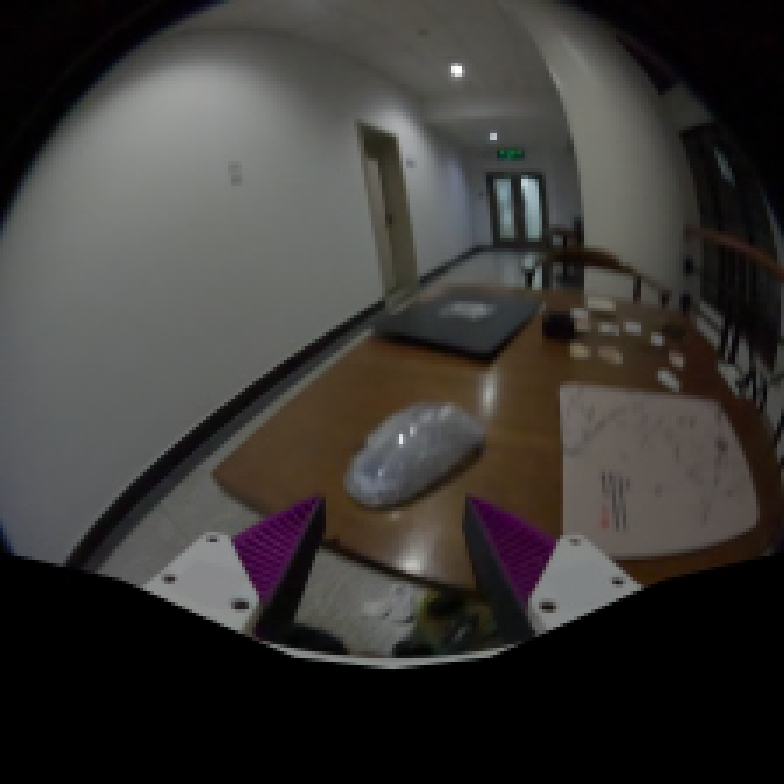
<question>Let's figure out how wide the mouse is. I need it in centimetres. Return JSON.</question>
<answer>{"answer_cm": 6.5}</answer>
<question>For this image, determine the depth of the mouse. I need it in centimetres. Return JSON.</question>
<answer>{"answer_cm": 22.8}</answer>
